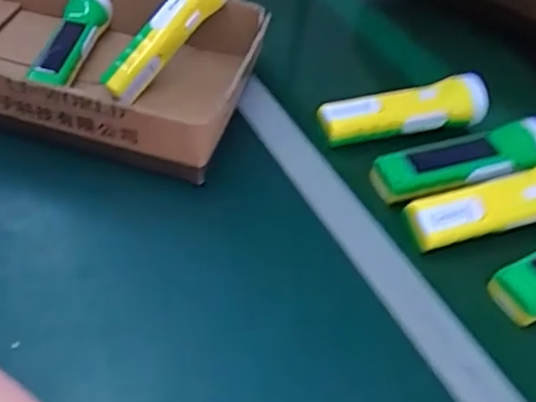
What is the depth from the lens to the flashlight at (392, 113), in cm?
64.7
